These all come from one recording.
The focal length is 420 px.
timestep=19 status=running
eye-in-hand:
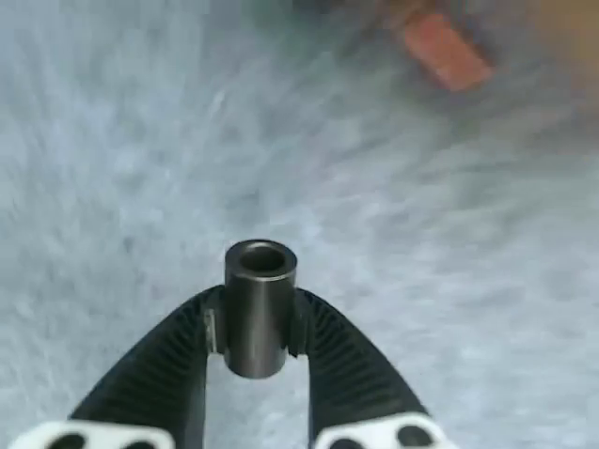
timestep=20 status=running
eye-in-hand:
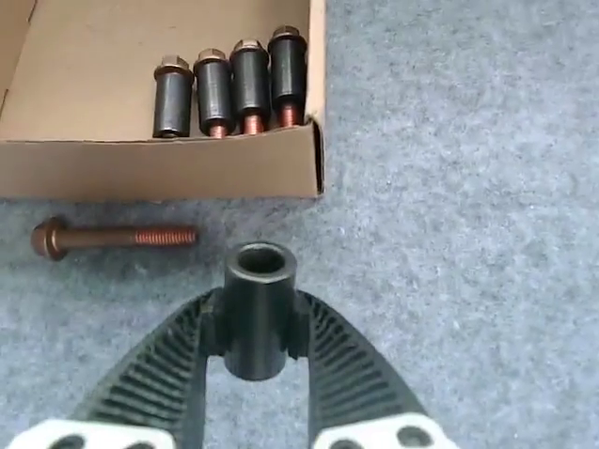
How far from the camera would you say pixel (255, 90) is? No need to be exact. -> 22cm
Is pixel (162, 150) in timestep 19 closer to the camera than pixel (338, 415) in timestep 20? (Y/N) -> N
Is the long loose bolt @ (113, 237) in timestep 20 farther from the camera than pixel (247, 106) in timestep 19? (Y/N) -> Y
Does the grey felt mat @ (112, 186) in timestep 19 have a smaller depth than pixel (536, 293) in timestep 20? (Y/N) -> Y
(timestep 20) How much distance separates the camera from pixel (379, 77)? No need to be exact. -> 25cm
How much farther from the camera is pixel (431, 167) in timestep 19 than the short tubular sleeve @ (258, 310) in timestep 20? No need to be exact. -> 4cm
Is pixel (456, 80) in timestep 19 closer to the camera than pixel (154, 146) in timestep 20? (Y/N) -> Y
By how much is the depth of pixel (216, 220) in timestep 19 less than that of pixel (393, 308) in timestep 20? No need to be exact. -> 4cm
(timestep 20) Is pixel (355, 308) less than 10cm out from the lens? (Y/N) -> N
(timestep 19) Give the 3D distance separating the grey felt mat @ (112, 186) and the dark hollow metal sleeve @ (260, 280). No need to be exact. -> 7cm
